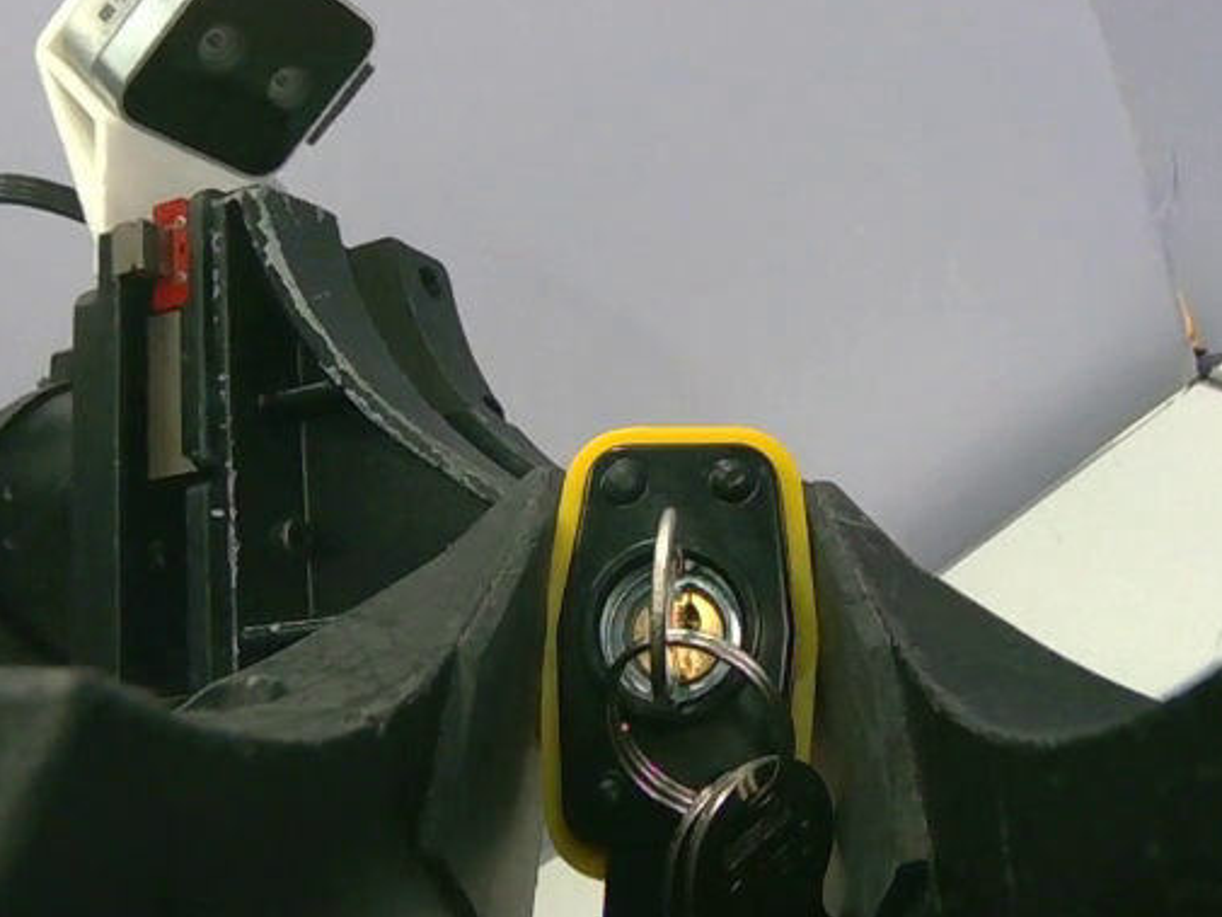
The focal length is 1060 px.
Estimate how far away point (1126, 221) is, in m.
0.853
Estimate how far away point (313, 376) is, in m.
0.174
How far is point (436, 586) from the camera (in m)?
0.101
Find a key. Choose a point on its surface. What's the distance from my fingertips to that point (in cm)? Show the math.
Where the fingertips would meet: pixel (680, 502), depth ≈ 14.9 cm
Key: pixel (763, 833), depth ≈ 10.2 cm
Forward = object depth − fingertip depth = 10.2 − 14.9 = -4.7 cm
Right of the fingertips ≈ 0.9 cm
Down from the fingertips ≈ 2.7 cm
Total distance = √(forward² + right² + down²) = √((-4.7)² + 0.9² + 2.7²) = 5.5 cm
